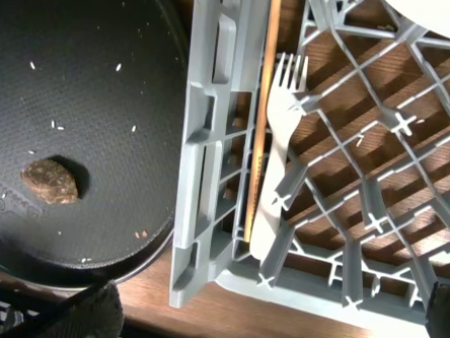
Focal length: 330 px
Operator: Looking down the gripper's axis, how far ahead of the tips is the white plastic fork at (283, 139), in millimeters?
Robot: Around 159 millimeters forward.
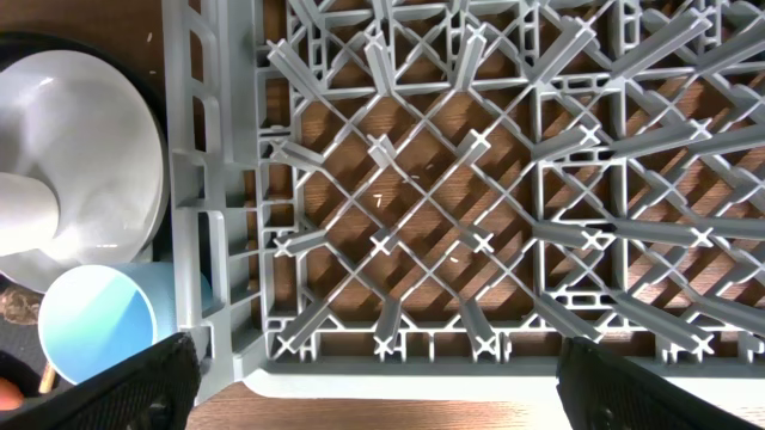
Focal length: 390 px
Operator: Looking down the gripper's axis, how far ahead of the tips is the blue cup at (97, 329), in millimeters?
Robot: Around 134 millimeters forward.
